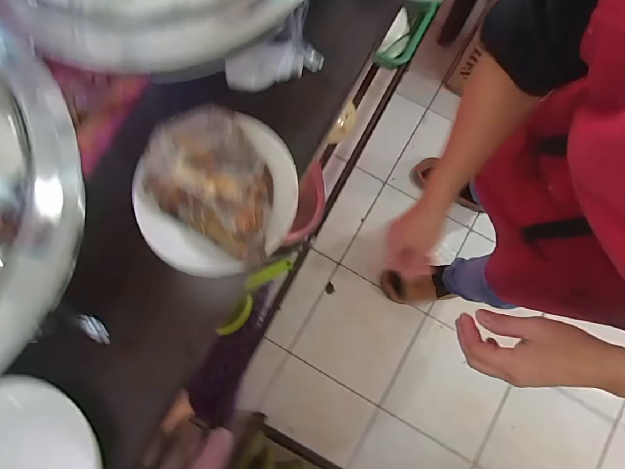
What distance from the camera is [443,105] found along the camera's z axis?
1275 millimetres

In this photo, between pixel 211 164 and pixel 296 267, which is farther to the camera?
pixel 296 267

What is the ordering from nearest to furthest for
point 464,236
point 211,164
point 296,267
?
point 211,164, point 296,267, point 464,236

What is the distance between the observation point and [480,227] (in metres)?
1.20

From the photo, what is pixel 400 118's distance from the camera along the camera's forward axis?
1.29 metres

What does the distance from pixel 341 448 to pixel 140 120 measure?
1023 millimetres

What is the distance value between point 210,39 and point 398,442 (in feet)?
3.77

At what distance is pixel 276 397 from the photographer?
1101mm

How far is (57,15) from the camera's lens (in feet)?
0.93

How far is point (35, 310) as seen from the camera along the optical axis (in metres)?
0.33

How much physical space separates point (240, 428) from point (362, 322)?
1.477 feet

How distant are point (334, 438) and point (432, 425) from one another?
296 mm

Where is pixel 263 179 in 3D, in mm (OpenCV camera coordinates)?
(-45, -51, 357)

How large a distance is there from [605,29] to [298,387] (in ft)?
3.60

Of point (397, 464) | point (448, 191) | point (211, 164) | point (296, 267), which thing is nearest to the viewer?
point (211, 164)

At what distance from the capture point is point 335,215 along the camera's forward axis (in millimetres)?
1234

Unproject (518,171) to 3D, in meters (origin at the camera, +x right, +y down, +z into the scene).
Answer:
(0.339, -0.104, 0.627)

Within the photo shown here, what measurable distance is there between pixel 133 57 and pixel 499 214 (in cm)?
63.9

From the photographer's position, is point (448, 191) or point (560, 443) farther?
point (560, 443)

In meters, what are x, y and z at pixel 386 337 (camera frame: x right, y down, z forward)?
(0.226, 0.313, 1.166)

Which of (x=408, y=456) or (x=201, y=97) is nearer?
(x=201, y=97)

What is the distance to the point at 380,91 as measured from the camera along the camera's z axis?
4.278 feet

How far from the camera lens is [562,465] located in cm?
111.2
